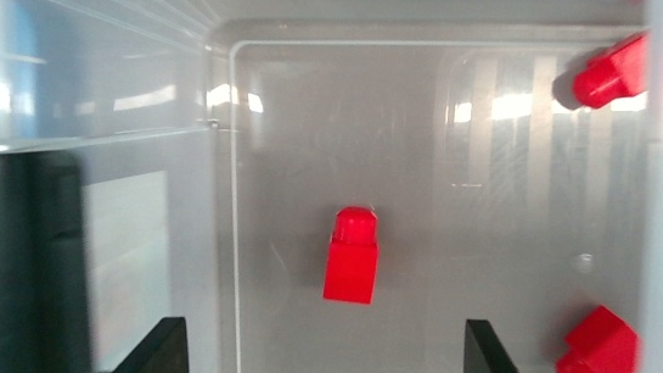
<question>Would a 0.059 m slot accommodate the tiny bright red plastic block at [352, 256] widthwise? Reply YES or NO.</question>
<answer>YES.</answer>
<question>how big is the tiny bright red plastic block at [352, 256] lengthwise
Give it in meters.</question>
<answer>0.060 m.</answer>
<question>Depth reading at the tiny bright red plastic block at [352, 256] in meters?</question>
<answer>0.296 m.</answer>
